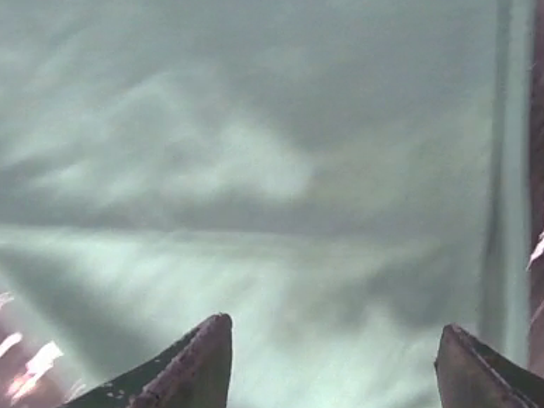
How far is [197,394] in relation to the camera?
0.374 ft

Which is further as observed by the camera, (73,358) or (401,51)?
(73,358)

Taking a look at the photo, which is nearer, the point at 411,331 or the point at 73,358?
the point at 411,331

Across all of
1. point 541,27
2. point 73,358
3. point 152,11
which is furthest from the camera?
point 73,358

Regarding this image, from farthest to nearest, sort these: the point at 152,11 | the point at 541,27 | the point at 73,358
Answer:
the point at 73,358
the point at 152,11
the point at 541,27

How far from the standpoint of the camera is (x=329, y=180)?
0.20m

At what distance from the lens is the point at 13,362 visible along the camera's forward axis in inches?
10.06

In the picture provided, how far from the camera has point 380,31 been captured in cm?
18.5

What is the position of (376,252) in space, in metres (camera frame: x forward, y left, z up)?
(0.191, -0.037, -0.017)

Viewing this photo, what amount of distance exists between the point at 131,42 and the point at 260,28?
0.05 meters

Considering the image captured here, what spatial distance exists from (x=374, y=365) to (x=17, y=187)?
0.16 meters

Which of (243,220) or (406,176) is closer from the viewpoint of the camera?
(406,176)

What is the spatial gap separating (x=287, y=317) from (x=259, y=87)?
83 millimetres

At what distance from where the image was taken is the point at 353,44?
0.618 feet

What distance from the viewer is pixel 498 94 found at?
0.17 metres

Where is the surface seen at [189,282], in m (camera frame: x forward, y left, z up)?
(0.216, 0.032, -0.030)

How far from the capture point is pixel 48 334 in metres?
0.25

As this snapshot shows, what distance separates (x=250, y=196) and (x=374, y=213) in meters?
0.05

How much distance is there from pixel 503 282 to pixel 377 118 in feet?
0.23

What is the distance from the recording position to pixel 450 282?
0.598 ft

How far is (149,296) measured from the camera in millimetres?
223

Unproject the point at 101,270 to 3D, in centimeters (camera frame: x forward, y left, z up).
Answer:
(23.0, 6.8, -2.7)

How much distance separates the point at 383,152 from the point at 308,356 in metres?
0.08
